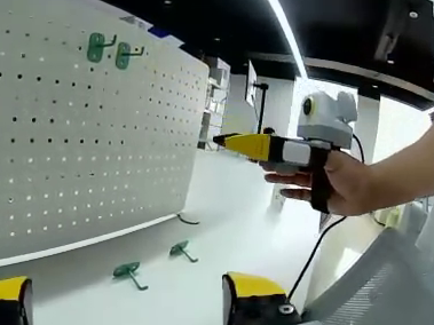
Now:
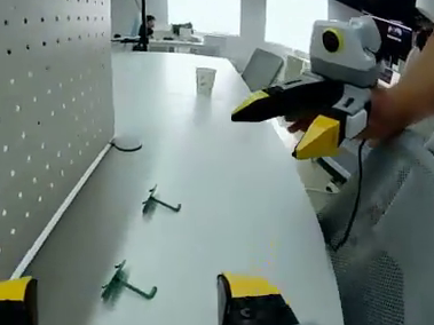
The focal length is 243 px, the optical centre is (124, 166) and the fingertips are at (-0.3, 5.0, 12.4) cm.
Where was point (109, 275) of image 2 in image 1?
[123, 263]
